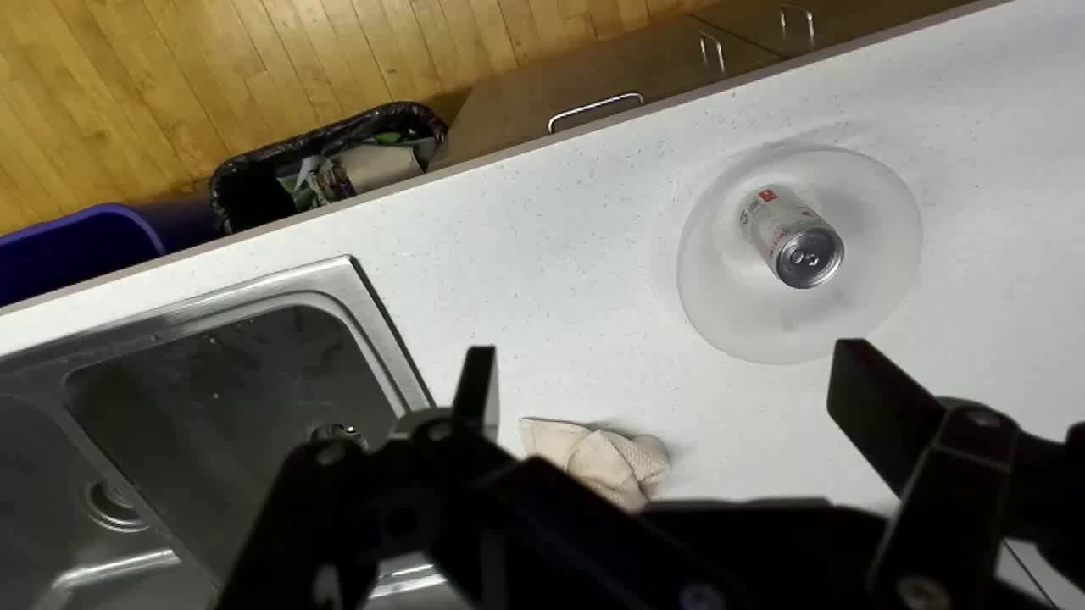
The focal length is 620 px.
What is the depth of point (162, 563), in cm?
100.8
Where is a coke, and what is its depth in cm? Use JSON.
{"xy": [790, 234], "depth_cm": 48.2}
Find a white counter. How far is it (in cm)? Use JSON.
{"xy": [542, 271], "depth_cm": 61.2}
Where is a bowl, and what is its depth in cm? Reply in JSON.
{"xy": [776, 333], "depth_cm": 57.6}
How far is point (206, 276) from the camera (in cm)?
61.8
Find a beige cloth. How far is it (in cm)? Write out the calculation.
Location: (607, 462)
Opposite edges: (548, 418), (660, 485)
Apparent span = √((660 − 548)² + (485 − 418)²) = 131 px
True span ≈ 14.8 cm
Distance from the camera = focal length × true span ÷ apparent span = 620 × 14.8 ÷ 131 = 70.0 cm
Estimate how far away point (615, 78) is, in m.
0.921
